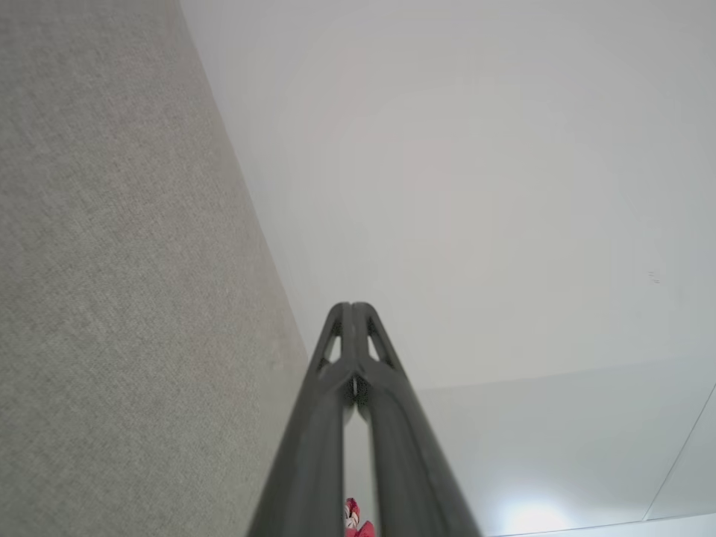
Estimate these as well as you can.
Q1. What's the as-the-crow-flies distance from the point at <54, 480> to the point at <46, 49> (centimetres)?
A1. About 18.9 centimetres, straight-line.

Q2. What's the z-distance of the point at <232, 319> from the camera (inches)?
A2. Approximately 11.4 inches.

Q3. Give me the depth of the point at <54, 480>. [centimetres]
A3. That's 13.6 centimetres.

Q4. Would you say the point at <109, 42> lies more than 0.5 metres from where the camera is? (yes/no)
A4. no

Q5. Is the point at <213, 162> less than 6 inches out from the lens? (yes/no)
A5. no

